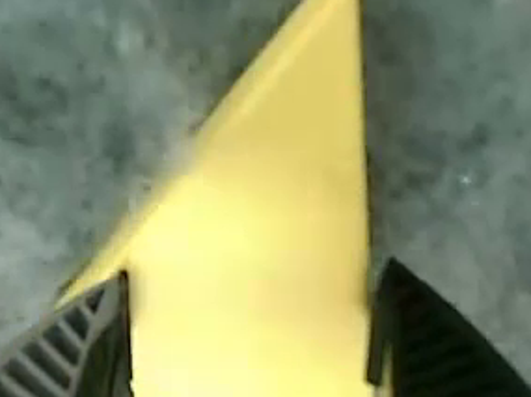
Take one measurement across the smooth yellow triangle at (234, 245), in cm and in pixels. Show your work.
Actual span ≈ 4.0 cm
Edges: (101, 250), (368, 241)
Span in pixels = sqrt((368 - 101)^2 + (250 - 241)^2) = 267 px
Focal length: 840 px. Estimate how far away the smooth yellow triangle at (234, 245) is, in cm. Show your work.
Distance = focal length * actual span / span in pixels = 840 * 4.0 / 267 = 12.6 cm
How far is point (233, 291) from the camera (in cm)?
12.7
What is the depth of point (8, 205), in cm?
12.3
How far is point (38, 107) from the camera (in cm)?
11.7
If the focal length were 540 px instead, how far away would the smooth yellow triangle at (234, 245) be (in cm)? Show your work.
Distance = focal length * actual span / span in pixels = 540 * 4.0 / 267 = 8.1 cm
